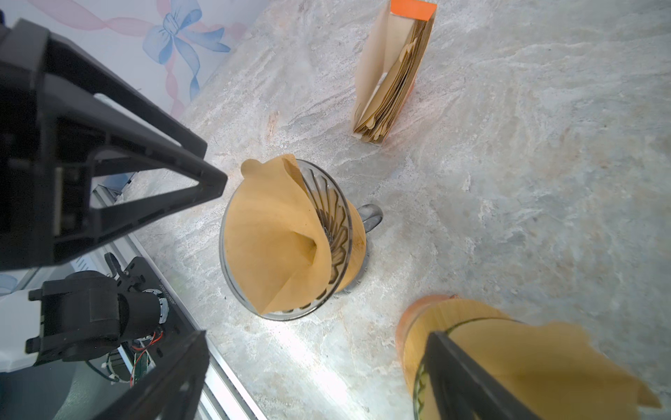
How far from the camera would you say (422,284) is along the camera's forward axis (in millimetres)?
293

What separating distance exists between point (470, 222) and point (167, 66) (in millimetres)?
617

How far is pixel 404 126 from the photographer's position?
1.160 feet

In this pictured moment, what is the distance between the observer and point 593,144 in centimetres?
28.2

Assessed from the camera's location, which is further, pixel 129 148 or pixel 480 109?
pixel 480 109

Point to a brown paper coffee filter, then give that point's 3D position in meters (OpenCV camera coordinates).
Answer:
(272, 240), at (-0.040, 0.025, 0.204)

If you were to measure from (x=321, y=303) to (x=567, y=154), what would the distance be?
0.352 metres

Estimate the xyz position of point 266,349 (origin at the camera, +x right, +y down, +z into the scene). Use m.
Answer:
(-0.071, 0.179, 0.323)

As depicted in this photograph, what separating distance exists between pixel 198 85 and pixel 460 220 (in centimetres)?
60.4

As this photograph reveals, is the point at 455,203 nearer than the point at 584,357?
No

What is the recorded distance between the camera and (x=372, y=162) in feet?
1.159

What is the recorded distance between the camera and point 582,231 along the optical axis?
0.264 m

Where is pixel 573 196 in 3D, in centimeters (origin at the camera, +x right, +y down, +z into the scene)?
(29.9, -1.4, 27.4)

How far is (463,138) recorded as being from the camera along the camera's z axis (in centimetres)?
32.5

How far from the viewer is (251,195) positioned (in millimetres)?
190

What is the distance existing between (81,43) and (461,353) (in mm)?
607

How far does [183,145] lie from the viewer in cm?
15.6

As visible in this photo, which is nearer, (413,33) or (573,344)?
(573,344)

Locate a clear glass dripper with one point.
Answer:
(334, 218)
